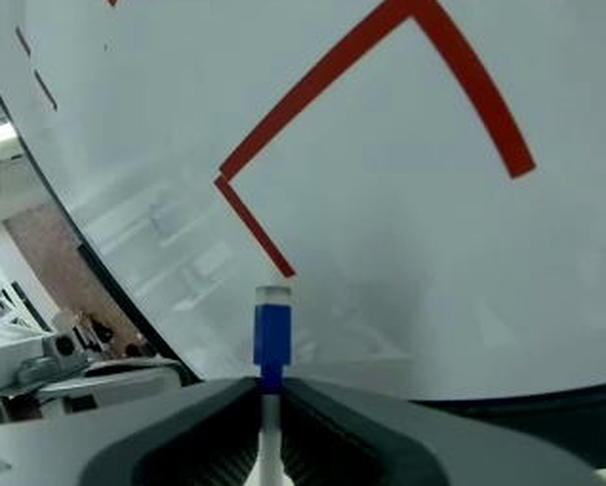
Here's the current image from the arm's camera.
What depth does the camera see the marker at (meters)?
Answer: 0.121 m
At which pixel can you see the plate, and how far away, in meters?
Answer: This photo doesn't show any plate.
